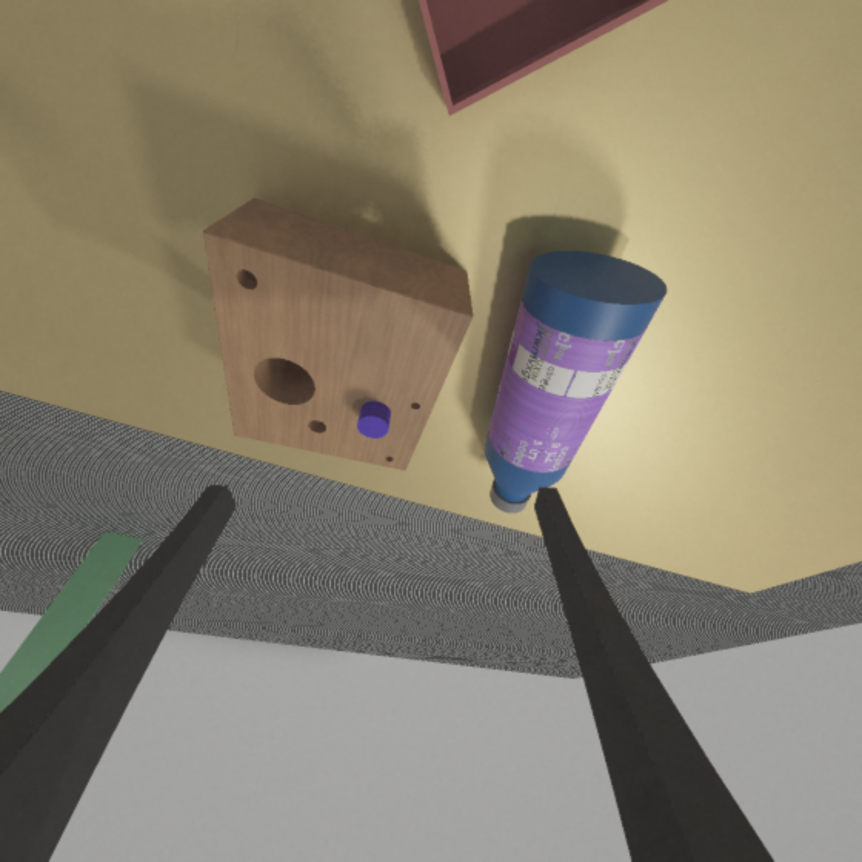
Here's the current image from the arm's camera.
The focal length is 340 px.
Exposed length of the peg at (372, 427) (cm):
1.1
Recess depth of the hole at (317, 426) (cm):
0.7
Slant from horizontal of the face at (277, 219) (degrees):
90
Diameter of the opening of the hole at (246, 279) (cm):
0.8
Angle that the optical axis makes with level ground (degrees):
44
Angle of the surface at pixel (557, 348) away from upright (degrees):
58
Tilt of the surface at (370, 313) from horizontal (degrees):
0
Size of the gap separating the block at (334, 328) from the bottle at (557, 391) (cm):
2.4
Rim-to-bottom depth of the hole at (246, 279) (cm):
0.8
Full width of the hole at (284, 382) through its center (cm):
2.9
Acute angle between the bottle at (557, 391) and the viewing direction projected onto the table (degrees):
2
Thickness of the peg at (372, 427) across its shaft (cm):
1.6
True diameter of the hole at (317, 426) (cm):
1.0
